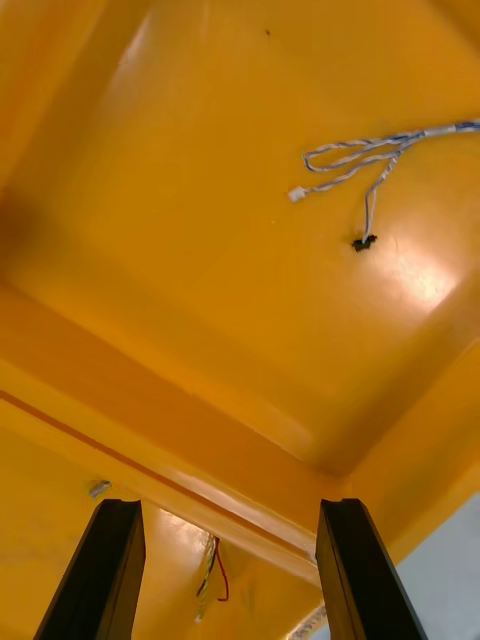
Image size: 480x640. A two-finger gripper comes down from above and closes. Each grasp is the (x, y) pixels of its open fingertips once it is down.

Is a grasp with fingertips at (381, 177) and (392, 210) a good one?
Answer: No

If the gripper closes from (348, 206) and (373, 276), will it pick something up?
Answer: Yes

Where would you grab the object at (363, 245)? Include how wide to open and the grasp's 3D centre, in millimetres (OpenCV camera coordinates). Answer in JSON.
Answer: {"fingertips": [[355, 219], [370, 263]], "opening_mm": 29, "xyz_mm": [81, -48, 242]}

